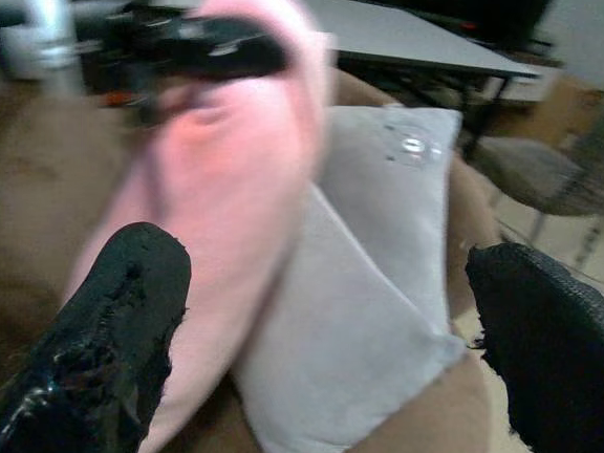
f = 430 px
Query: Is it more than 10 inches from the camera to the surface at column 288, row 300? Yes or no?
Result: yes
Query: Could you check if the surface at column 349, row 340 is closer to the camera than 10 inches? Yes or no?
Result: no
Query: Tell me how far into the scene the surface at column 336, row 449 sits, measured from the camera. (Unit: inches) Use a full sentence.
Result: In this image, the depth of the surface at column 336, row 449 is roughly 18 inches.
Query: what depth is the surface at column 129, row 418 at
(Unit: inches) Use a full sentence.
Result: In this image, the depth of the surface at column 129, row 418 is roughly 3 inches.
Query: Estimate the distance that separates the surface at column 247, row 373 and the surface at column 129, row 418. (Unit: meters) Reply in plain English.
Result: Straight-line distance, the surface at column 247, row 373 to the surface at column 129, row 418: 0.45 meters.
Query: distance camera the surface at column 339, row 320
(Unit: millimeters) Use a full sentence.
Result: Seen from the camera, the surface at column 339, row 320 lies at a depth of 456 millimeters.
